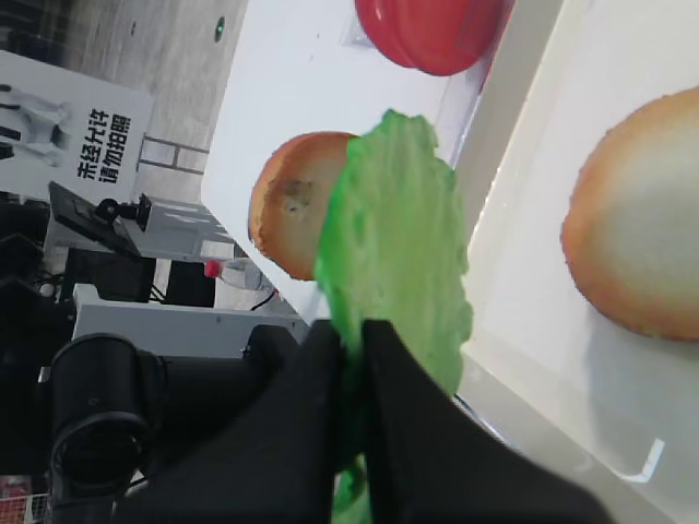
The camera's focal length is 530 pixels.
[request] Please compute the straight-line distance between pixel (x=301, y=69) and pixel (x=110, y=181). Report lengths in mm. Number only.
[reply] 2501
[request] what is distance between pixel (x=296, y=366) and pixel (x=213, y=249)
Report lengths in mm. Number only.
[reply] 1397
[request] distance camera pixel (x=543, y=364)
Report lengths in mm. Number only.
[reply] 253
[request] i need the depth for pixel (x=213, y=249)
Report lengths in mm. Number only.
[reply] 1443
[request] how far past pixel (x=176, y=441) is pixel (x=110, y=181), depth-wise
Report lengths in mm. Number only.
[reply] 2318
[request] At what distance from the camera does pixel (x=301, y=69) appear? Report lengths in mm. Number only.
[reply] 510
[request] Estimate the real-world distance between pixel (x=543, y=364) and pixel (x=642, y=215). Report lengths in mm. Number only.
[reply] 87
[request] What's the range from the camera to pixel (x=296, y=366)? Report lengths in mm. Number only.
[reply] 95
